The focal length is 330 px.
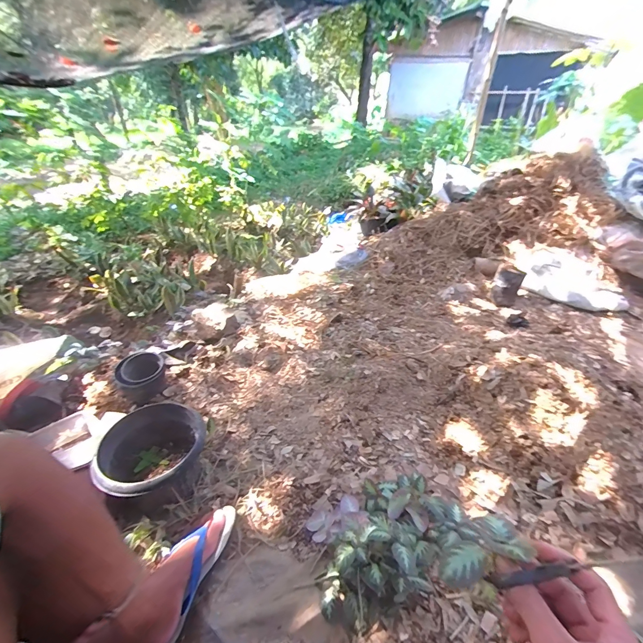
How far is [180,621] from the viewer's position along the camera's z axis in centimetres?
63.5

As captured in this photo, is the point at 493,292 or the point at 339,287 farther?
the point at 339,287

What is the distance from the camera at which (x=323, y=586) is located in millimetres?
631

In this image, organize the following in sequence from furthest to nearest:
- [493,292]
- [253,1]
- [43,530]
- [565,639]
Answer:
1. [253,1]
2. [493,292]
3. [43,530]
4. [565,639]

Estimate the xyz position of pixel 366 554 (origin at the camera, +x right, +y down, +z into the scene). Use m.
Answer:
(0.086, 0.447, 0.634)

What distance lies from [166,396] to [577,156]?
237.1 centimetres

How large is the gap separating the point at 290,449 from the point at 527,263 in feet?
4.823

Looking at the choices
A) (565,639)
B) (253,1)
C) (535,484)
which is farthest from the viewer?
(253,1)

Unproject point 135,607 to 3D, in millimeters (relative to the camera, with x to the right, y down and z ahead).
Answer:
(-218, 335, 387)

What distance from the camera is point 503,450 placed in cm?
82.7

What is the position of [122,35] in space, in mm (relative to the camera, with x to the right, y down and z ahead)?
(-1100, -1584, 1830)

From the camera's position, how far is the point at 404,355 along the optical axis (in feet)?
3.806

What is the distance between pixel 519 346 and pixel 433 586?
0.721 metres

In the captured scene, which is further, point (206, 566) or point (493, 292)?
point (493, 292)

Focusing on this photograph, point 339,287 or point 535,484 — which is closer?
point 535,484

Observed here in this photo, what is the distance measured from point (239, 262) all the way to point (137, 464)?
2.184m

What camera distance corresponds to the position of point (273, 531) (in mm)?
751

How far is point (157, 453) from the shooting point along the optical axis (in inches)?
34.44

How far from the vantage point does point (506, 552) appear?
0.920 ft

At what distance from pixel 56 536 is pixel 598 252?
2.202 m

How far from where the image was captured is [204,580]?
2.195ft

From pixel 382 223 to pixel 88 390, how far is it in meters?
1.853

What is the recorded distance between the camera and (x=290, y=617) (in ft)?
1.972
